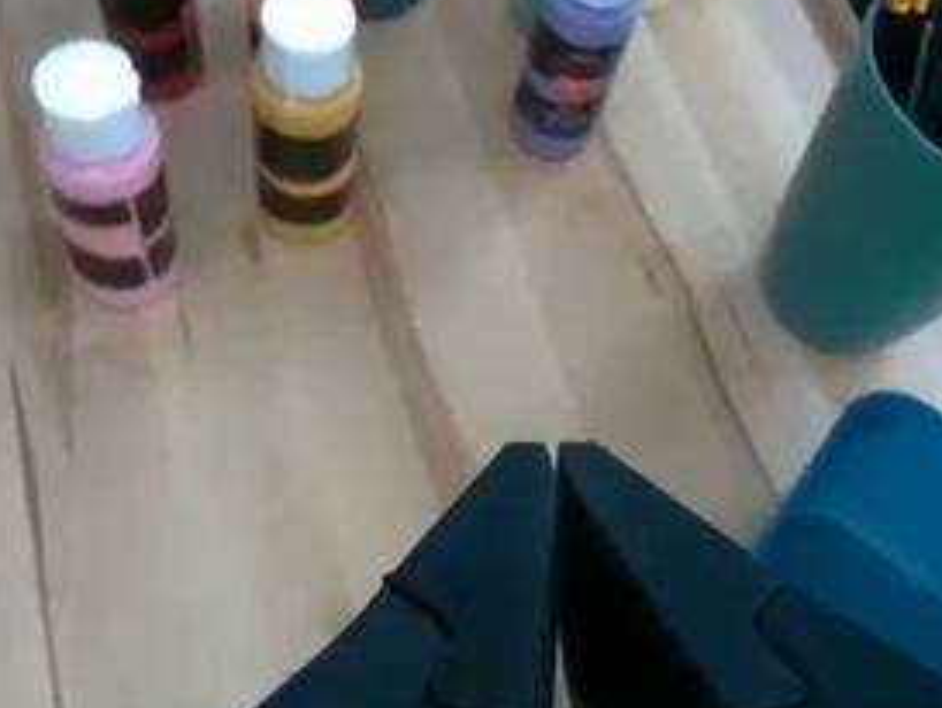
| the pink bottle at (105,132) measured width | 3 centimetres. |
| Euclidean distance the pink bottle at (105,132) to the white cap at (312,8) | 7 centimetres. |
